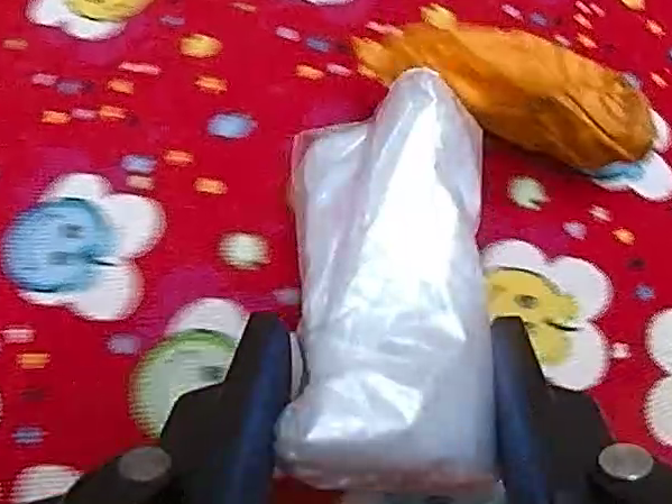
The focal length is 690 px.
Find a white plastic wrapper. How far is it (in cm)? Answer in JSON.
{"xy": [393, 409], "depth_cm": 9.4}
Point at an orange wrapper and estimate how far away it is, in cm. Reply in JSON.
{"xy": [530, 90], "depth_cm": 15.0}
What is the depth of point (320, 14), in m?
0.203
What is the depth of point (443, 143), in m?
0.117
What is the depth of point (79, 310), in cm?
14.1
